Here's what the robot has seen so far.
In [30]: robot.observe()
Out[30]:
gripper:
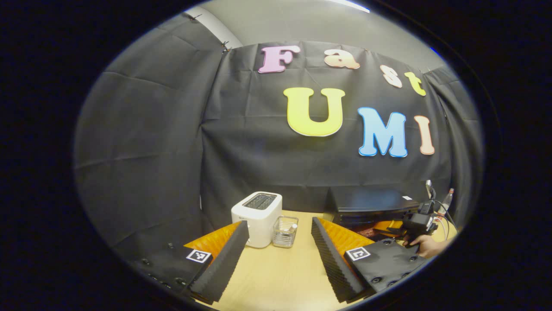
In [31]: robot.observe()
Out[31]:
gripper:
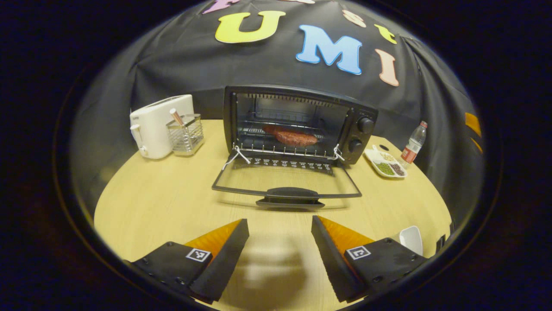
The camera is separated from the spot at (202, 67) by 431 mm.
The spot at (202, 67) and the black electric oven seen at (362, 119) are 683 mm apart.
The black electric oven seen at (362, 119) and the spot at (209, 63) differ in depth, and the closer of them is the black electric oven seen at (362, 119).
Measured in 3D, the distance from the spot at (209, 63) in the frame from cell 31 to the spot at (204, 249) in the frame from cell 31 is 721 mm.
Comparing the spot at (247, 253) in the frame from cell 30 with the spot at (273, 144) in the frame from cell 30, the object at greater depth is the spot at (273, 144) in the frame from cell 30.
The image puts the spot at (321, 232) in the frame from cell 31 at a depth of 106 mm.
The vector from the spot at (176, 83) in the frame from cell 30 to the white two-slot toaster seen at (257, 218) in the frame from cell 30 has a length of 824 mm.
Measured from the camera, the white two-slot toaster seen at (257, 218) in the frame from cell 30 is 372 mm away.
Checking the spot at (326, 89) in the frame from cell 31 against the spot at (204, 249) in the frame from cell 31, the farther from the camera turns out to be the spot at (326, 89) in the frame from cell 31.
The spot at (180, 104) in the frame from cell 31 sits 333 mm from the camera.
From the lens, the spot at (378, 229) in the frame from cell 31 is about 189 mm away.
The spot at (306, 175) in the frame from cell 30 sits 715 mm from the camera.
